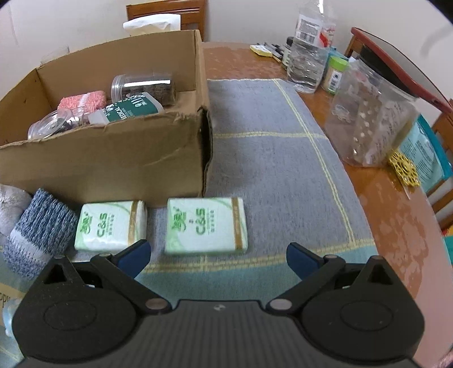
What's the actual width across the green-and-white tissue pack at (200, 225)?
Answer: 6.2 centimeters.
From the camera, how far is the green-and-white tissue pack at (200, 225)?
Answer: 16.2 centimeters.
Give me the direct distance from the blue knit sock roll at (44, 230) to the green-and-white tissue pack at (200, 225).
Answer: 13.5 centimeters.
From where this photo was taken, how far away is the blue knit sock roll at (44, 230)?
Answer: 12.9 centimeters.
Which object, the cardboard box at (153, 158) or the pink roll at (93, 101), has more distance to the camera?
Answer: The pink roll.
